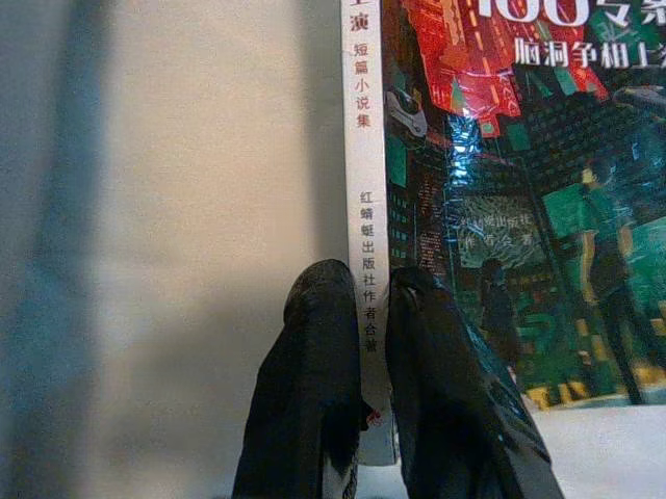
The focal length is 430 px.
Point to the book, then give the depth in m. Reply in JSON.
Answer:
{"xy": [489, 186], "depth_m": 0.135}

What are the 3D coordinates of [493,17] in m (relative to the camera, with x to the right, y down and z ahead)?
(0.052, -0.079, 0.141)

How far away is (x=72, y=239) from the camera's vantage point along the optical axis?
0.460 feet

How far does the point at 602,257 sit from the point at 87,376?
171mm

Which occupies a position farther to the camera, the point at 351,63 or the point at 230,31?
the point at 230,31

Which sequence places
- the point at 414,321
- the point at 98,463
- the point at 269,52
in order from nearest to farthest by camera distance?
1. the point at 414,321
2. the point at 98,463
3. the point at 269,52

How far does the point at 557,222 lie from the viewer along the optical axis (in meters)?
0.139

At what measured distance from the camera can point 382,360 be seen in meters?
0.088

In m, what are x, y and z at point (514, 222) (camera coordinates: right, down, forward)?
(0.057, -0.009, 0.136)

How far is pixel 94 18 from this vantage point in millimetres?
157

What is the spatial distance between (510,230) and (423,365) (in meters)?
0.085

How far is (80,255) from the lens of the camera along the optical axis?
13.9cm

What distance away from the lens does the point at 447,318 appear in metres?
0.072

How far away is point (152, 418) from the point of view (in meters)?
0.131

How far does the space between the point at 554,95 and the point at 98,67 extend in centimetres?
16.2

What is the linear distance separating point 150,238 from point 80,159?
38 millimetres

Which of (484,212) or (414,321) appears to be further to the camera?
(484,212)

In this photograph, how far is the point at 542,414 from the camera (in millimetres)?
139
